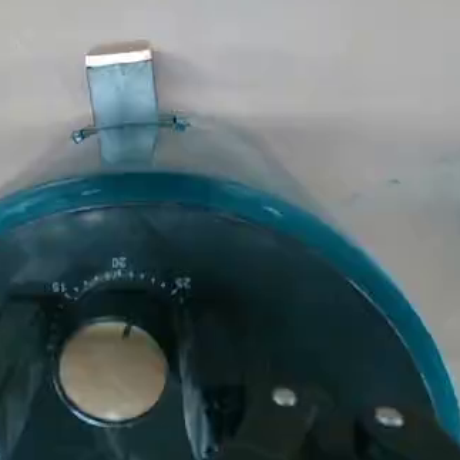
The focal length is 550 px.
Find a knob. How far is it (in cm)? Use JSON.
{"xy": [114, 373], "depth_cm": 15.0}
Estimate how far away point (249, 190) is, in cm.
16.9
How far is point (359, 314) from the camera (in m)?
0.17
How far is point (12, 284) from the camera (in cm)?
17.0
